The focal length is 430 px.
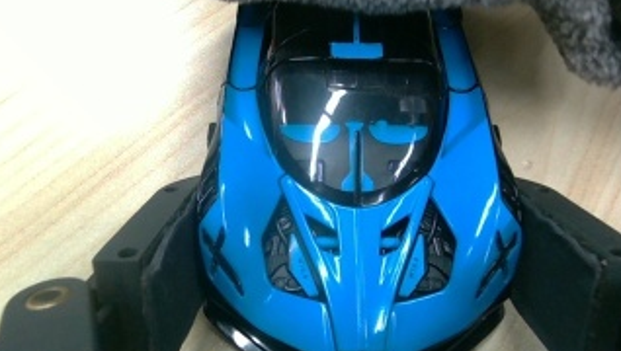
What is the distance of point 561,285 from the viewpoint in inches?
2.73

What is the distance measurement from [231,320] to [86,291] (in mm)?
25

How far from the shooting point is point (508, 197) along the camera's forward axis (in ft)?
0.261

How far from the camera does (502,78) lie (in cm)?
13.7

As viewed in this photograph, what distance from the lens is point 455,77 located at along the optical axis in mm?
94

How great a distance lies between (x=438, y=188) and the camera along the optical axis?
0.262 feet

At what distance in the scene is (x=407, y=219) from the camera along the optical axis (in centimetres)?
7.7

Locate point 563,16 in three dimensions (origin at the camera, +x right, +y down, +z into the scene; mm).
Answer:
(54, -34, 90)

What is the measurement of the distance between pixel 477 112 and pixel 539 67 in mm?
70

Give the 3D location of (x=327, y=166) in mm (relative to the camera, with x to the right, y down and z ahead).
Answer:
(3, -2, 82)

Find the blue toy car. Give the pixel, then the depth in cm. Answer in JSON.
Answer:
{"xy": [356, 215], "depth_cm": 7.7}

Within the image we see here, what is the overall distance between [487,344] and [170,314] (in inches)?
2.78

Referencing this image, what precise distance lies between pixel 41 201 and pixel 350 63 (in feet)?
0.294

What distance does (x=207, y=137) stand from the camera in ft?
0.371

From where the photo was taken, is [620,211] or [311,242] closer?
[311,242]

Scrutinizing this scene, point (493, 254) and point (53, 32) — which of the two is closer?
point (493, 254)

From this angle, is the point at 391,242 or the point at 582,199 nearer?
the point at 391,242

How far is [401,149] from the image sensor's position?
0.083 metres
